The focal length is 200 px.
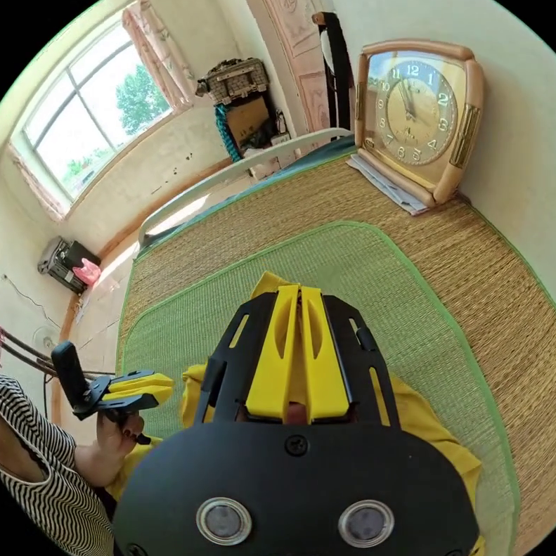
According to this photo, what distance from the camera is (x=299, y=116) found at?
1438 millimetres

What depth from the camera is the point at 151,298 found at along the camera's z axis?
1.776ft

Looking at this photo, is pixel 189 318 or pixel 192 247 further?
pixel 192 247

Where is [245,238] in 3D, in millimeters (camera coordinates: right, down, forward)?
(-88, -107, 530)

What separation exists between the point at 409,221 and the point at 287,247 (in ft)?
0.950

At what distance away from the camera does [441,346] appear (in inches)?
8.91

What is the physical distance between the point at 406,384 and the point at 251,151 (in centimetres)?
224.6

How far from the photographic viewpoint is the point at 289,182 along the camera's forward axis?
0.623 meters

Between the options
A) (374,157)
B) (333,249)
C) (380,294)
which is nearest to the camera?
(380,294)

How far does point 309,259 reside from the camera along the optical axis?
41.4cm

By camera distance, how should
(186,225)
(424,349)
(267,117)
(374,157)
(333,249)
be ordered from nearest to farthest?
(424,349)
(333,249)
(374,157)
(186,225)
(267,117)

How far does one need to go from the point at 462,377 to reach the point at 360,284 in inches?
9.42

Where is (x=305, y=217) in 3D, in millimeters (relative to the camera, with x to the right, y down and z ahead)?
(69, -157, 497)

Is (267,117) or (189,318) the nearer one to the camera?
(189,318)

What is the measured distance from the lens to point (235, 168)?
24.30 inches

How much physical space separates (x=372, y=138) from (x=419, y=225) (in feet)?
1.166

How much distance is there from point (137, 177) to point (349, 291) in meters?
3.528

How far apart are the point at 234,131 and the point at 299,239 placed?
201.0 centimetres

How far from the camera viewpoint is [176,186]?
9.029 ft

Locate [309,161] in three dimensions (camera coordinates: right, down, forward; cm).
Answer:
(10.8, -43.4, 66.1)

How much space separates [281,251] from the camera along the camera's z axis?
45.6 centimetres

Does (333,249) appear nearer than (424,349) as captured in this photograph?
No

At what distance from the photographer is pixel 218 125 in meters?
1.742
